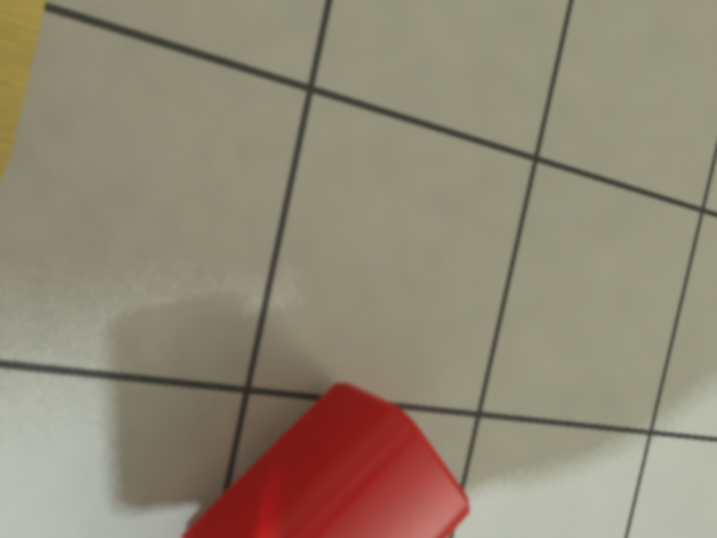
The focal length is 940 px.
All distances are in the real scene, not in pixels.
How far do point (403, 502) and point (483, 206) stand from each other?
6.4 cm

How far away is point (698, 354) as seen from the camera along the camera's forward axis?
9.20 inches

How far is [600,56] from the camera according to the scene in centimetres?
20.3

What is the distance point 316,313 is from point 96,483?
0.049 metres

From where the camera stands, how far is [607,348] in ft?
0.710

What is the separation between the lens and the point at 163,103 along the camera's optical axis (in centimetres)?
15.4

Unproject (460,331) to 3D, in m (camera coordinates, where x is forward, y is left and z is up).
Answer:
(0.193, -0.021, -0.013)

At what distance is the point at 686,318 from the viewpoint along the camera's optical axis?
23.0 centimetres

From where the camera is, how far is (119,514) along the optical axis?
0.160m

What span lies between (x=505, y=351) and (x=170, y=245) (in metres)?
0.079

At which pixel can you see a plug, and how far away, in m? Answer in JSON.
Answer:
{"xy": [321, 533], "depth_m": 0.151}

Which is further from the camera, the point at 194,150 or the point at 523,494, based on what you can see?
the point at 523,494

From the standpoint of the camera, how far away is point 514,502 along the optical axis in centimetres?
20.8

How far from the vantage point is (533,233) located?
7.87 inches

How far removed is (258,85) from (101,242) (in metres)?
0.038

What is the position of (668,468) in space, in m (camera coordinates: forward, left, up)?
(0.234, -0.077, -0.050)
